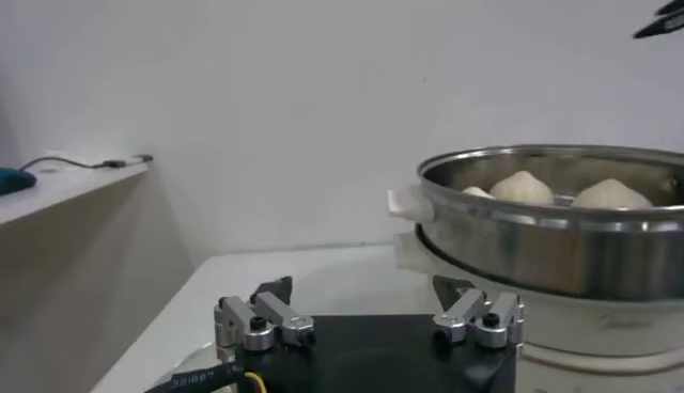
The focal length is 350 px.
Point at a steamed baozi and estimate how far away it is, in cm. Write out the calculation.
Pixel: (518, 188)
Endpoints: (496, 184), (550, 189)
Size in the image = √((550 − 496)² + (189 − 184)²) = 54 px
Physical size ≈ 6.5 cm
Depth = focal length × physical size ÷ size in the image = 350 × 6.5 ÷ 54 = 42.1 cm
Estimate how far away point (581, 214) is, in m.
0.251
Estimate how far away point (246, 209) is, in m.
0.719
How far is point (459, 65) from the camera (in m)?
0.630
